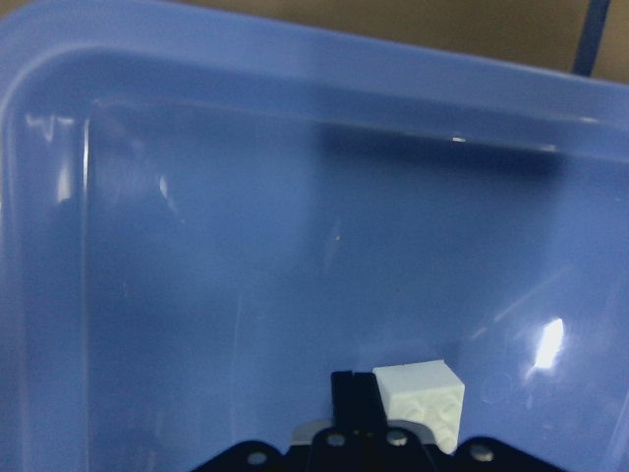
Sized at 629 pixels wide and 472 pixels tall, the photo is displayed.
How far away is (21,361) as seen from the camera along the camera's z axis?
14.2 centimetres

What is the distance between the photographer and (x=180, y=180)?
154mm

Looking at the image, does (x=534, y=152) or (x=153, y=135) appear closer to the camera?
(x=153, y=135)

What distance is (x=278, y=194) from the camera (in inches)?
6.43

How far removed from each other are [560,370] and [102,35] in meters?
0.23

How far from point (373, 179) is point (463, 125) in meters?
0.04

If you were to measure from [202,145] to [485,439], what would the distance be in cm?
12.0

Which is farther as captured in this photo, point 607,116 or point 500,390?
point 500,390

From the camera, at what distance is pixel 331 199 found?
16.8 cm

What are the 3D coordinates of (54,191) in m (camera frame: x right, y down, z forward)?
(-0.083, -0.015, 0.144)

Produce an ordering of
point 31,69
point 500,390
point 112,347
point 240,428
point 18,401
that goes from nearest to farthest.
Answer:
point 31,69 → point 18,401 → point 112,347 → point 240,428 → point 500,390

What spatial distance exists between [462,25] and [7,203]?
15.6 cm

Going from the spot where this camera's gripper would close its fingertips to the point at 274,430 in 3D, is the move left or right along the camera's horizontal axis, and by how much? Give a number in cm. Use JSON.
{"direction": "left", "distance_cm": 3.0}

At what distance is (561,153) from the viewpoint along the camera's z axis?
0.18 meters

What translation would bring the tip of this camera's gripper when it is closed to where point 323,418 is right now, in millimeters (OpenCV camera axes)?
(-10, 20, 35)

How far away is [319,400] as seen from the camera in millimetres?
192

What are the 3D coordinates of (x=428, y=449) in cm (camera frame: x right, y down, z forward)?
(2.8, 5.3, 11.4)

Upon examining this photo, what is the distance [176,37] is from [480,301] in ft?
0.51

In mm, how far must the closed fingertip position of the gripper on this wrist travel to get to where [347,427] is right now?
39

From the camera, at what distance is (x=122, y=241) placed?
155mm

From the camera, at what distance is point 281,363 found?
18.2 centimetres

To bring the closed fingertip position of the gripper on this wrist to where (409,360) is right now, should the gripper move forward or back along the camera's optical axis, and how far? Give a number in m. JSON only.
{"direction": "forward", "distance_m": 0.036}

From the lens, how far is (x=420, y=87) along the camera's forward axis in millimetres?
134

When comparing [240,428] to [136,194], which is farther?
[240,428]

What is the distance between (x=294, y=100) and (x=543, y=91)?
79 mm

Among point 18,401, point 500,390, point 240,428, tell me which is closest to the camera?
point 18,401

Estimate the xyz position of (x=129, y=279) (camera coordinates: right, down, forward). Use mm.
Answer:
(-65, 15, 159)
